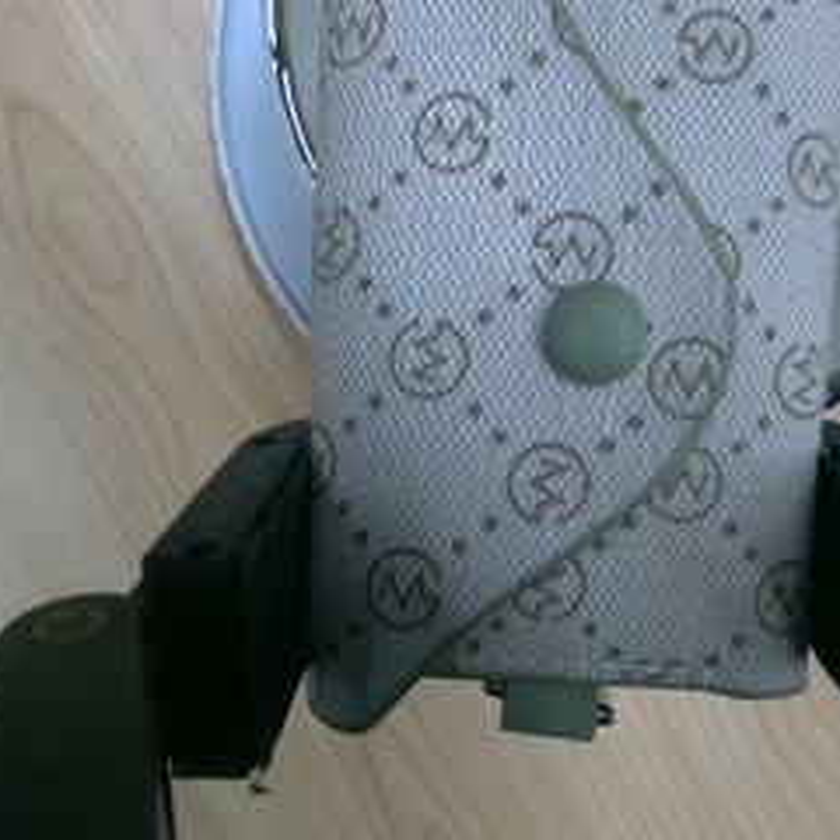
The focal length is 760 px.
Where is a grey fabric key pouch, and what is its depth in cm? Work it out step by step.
Position in the image: (575, 351)
Opposite edges: (316, 365), (824, 365)
Apparent size = 824 - 316 = 508 px
True size ≈ 5.5 cm
Depth = focal length * true size / apparent size = 760 * 5.5 / 508 = 8.2 cm
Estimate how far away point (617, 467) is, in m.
0.081
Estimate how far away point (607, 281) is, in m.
0.079
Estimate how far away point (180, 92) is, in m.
0.177
